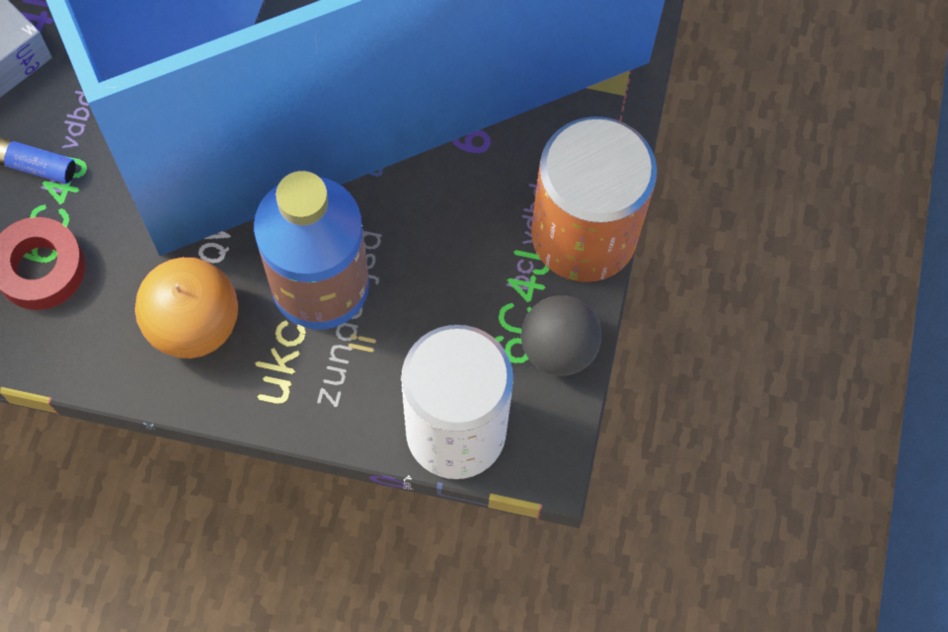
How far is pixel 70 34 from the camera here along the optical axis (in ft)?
2.76

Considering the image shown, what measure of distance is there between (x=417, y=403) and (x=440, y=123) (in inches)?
9.75

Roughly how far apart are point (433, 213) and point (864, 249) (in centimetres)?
85.3

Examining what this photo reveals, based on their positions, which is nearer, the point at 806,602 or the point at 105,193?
the point at 105,193

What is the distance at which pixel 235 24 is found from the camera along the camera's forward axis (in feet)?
3.59

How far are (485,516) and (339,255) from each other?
2.490 feet

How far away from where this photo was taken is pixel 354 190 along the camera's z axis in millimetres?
1052

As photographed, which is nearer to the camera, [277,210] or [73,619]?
[277,210]

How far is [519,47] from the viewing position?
98.6 centimetres

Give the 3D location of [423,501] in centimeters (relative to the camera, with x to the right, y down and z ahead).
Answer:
(-5.6, 20.3, 163.3)

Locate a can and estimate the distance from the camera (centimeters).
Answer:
(456,400), 87.2 centimeters

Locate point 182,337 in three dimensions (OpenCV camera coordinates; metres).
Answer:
(-0.188, 0.014, 0.959)

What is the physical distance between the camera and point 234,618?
5.201 ft

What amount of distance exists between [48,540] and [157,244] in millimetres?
707

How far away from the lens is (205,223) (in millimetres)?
1018

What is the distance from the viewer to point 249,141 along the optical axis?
3.093 feet

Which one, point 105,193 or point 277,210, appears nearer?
point 277,210

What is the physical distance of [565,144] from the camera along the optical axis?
0.94 meters
